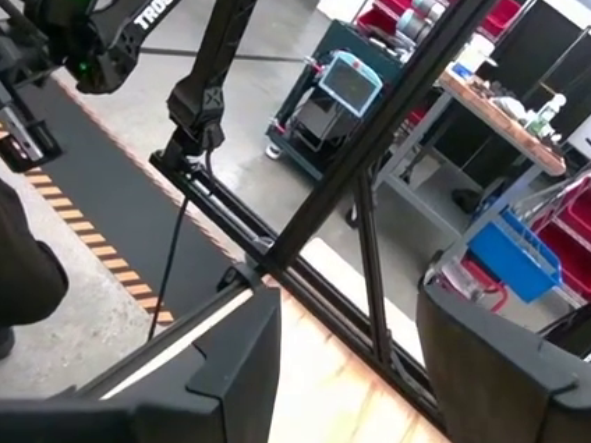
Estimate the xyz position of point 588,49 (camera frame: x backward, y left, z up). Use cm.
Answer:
(-352.0, -234.2, 137.4)

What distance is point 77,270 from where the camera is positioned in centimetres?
145.1

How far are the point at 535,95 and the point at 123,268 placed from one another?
3.444m

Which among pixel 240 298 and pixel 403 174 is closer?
pixel 240 298

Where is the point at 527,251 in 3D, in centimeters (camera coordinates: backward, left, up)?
(-240.1, -125.8, -16.3)

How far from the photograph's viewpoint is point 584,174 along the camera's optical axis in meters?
3.080

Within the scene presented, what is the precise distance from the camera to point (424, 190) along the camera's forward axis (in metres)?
2.661

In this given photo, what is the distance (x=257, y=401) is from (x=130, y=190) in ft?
6.319

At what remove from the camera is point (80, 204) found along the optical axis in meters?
1.672

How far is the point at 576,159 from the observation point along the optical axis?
3544 mm

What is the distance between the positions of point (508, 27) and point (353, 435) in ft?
13.485

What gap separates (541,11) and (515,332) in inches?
179.01

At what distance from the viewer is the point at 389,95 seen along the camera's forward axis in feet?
1.829

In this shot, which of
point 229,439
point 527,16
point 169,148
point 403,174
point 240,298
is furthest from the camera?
point 527,16

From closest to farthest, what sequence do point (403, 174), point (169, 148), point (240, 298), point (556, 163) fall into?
point (240, 298), point (169, 148), point (556, 163), point (403, 174)

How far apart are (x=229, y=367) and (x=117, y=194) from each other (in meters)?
1.889

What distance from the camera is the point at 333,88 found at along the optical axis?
2386mm

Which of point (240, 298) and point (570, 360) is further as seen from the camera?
point (240, 298)

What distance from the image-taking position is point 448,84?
2.209 metres

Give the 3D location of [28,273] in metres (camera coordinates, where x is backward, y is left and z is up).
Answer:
(-0.742, 0.439, -0.086)

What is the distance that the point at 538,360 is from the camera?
67mm

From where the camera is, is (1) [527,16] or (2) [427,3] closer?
(2) [427,3]

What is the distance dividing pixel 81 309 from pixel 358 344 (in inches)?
39.52
